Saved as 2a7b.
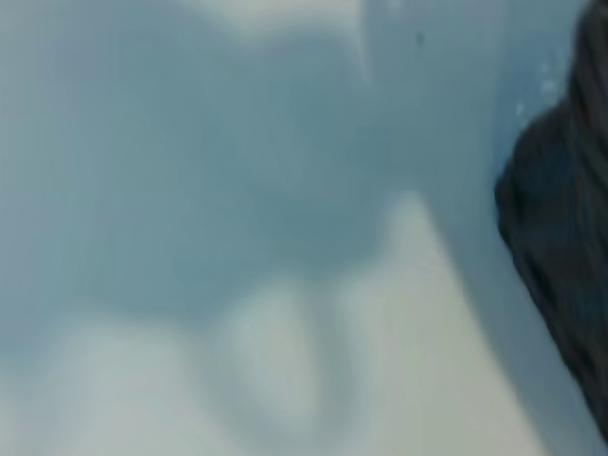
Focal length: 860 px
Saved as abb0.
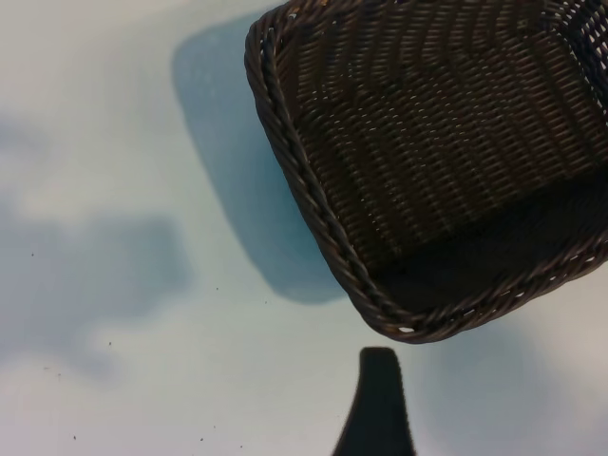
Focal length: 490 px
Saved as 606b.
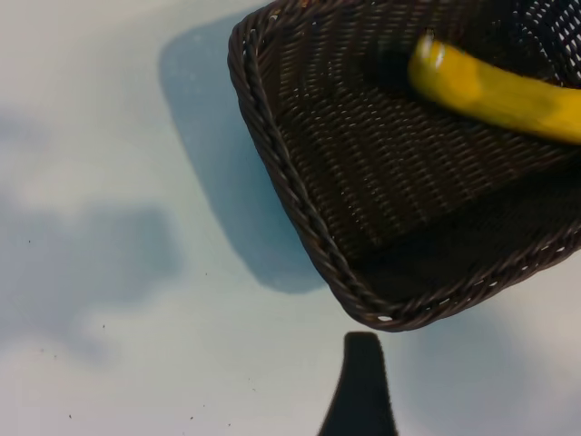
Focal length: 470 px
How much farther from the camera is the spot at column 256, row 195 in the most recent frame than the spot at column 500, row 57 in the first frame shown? 5.9cm
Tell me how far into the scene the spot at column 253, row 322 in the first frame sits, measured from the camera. 25.2cm
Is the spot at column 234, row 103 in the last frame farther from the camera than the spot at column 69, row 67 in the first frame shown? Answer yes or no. yes
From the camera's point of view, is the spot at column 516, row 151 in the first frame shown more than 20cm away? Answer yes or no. yes
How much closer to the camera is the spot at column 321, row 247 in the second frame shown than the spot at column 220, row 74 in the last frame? 10.9cm
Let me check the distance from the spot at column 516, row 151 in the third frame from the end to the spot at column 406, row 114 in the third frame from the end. 3.9cm
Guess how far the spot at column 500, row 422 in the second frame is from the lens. 34.1cm
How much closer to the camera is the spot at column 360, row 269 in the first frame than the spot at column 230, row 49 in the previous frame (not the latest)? 11.7cm
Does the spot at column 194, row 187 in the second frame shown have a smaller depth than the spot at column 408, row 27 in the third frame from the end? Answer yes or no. no
